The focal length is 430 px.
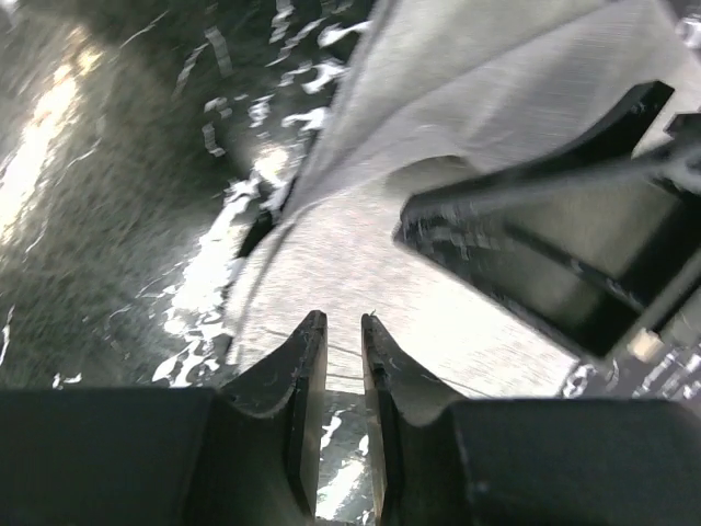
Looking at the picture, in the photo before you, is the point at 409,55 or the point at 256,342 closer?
the point at 409,55

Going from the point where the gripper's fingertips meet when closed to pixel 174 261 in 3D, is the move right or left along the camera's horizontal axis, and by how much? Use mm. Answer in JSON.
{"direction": "left", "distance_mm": 80}

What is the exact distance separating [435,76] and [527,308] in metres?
0.122

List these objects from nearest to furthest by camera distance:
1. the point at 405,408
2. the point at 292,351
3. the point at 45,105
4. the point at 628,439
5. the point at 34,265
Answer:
the point at 628,439, the point at 405,408, the point at 292,351, the point at 45,105, the point at 34,265

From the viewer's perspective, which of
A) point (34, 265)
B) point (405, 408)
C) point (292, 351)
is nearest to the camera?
point (405, 408)

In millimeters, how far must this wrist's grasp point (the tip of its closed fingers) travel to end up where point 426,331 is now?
132

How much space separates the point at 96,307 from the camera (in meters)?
0.192

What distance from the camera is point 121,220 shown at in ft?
0.593

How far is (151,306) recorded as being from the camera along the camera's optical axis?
201mm

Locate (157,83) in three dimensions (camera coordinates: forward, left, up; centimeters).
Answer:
(16.6, 7.6, 7.2)

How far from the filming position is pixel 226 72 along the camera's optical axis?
0.567 feet

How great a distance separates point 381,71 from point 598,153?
101 millimetres

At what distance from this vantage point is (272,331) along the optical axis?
0.754 feet

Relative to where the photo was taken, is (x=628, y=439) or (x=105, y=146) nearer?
(x=628, y=439)

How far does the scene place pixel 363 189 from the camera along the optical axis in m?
0.214

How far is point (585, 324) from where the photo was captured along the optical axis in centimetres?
14.0

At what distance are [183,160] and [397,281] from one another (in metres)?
0.129

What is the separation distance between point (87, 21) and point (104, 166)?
5.1 centimetres

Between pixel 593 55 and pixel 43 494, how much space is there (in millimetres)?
286

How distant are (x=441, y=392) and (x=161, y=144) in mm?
153

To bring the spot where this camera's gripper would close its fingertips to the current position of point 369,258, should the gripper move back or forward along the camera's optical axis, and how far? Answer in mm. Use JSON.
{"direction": "forward", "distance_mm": 83}

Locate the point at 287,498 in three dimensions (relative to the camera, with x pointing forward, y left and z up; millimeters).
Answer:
(61, 9, -33)

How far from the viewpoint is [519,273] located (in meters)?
0.144

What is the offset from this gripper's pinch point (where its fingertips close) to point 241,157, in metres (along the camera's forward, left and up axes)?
(0.039, 0.047, 0.068)

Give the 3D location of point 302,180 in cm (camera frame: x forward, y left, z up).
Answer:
(20.2, 2.3, 4.1)

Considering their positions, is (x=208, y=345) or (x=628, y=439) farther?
(x=208, y=345)

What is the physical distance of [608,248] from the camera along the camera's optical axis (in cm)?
13.5
